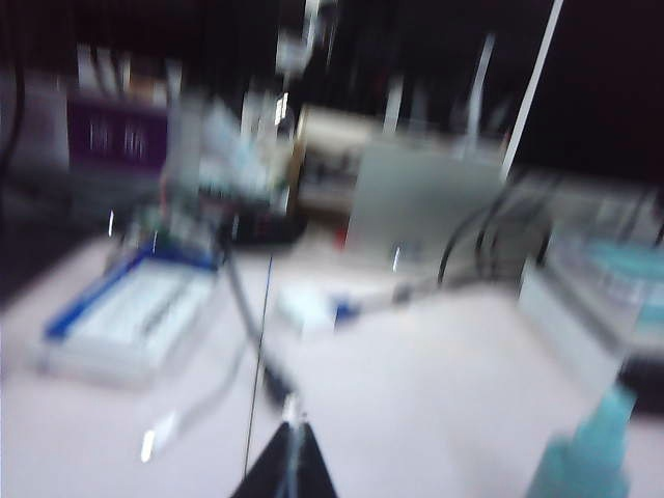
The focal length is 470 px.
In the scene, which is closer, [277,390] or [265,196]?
[277,390]

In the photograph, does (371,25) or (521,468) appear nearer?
(521,468)

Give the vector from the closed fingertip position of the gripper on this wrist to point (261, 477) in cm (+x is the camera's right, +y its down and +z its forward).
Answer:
(-0.5, 0.2, -1.2)

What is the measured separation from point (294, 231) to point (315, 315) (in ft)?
0.633

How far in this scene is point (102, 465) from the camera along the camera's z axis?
30.2 cm

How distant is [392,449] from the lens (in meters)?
0.346

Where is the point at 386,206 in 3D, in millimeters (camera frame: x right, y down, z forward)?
(62, -58, 635)

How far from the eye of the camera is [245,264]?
58.5cm

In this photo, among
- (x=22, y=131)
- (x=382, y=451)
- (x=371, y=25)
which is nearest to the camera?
(x=382, y=451)

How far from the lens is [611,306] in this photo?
0.460 m

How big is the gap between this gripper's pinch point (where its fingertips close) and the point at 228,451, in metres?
0.260

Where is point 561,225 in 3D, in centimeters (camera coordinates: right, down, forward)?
(25.9, -2.9, 55.4)

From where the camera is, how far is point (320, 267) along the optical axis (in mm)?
602

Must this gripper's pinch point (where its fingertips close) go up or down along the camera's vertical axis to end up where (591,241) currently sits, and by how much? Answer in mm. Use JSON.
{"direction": "up", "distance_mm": 48}

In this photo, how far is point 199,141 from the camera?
67.0 centimetres

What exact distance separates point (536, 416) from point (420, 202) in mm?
318

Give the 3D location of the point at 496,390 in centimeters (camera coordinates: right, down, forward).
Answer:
(13.9, 12.6, 42.4)

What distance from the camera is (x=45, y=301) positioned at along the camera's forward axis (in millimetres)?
455

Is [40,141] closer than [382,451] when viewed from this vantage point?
No

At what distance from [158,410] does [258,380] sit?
8.0cm

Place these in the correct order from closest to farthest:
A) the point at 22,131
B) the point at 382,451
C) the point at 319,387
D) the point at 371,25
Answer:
the point at 382,451
the point at 319,387
the point at 22,131
the point at 371,25

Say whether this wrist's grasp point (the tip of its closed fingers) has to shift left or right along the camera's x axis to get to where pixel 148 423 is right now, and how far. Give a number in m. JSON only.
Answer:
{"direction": "left", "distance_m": 0.127}

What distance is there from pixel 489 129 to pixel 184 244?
1.781 ft

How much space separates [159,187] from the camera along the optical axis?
0.597 m

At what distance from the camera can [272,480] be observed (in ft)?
0.271

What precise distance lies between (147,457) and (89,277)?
0.263 m

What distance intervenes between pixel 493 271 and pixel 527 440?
1.029 ft
